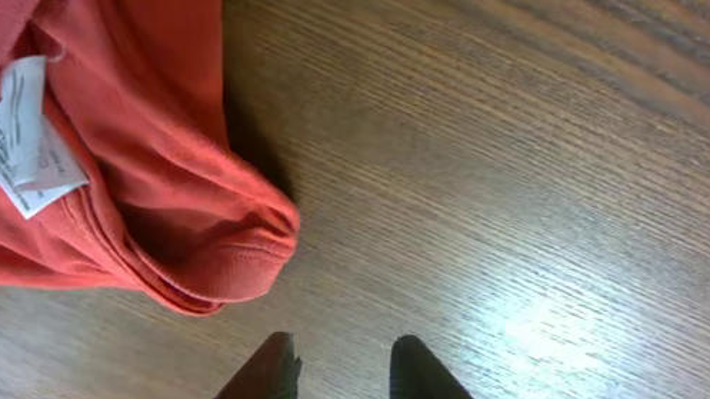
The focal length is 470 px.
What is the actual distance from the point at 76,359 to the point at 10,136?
0.127 meters

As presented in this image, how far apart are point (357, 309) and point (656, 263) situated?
4.58 inches

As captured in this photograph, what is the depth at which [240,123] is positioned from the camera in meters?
0.172

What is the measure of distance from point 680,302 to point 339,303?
5.25 inches

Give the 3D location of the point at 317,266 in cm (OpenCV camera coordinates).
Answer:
(-1.5, 2.8, 19.2)

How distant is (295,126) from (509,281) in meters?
0.103

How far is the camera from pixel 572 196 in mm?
171

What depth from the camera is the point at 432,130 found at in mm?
167

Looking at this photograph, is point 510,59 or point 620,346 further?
point 620,346

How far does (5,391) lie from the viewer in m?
0.238

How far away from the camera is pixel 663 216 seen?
17.0cm

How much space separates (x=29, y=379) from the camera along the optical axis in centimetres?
23.4

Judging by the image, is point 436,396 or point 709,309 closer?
point 436,396

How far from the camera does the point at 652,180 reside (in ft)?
0.544

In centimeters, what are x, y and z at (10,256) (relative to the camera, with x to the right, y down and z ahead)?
(-14.7, 2.4, 19.2)

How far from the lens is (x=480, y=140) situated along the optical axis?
6.55 inches

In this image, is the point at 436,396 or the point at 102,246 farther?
the point at 102,246

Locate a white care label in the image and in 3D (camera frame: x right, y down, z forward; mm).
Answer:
(20,139), at (-112, -20, 150)
